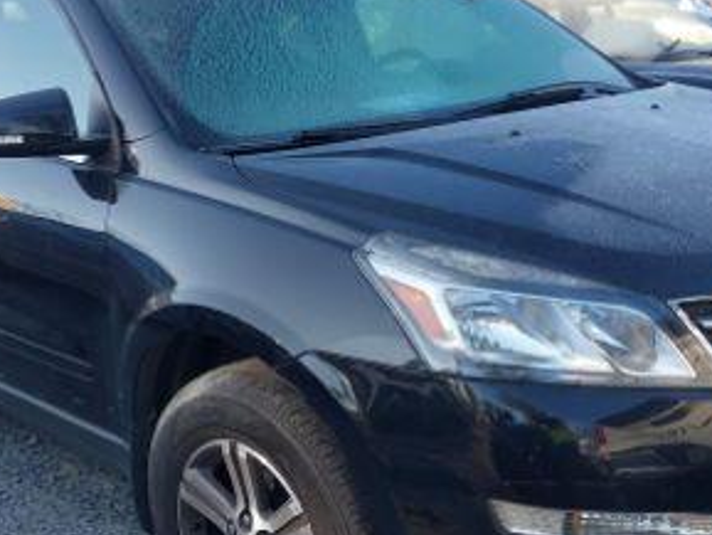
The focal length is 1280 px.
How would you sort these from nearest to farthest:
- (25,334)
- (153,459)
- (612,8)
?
(153,459) < (25,334) < (612,8)

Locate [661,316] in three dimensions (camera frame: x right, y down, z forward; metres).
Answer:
(0.58, 0.10, 2.46)

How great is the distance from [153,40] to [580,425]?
1.68m

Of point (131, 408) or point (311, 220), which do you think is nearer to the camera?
point (311, 220)

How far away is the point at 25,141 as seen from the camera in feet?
10.7

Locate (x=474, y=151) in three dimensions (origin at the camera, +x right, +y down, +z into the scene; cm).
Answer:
(28, -27, 309)

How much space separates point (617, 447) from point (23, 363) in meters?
2.05

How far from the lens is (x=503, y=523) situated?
8.07 ft

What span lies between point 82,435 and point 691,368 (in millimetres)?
1883

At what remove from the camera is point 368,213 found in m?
2.73

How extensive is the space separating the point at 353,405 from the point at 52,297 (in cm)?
128

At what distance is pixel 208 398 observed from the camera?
9.58 feet

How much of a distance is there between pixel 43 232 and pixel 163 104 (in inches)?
21.5

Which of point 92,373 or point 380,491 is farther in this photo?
point 92,373

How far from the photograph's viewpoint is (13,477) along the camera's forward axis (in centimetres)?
461

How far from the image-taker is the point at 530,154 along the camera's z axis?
121 inches

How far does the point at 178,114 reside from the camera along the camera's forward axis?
324 centimetres

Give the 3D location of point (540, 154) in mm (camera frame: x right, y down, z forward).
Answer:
(435, -266, 3084)

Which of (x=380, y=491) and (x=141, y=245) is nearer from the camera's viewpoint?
(x=380, y=491)

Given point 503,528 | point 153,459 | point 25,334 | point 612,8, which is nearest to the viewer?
point 503,528

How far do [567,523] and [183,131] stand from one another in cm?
140

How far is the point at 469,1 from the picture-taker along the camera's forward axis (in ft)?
13.9

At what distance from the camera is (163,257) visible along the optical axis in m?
3.07
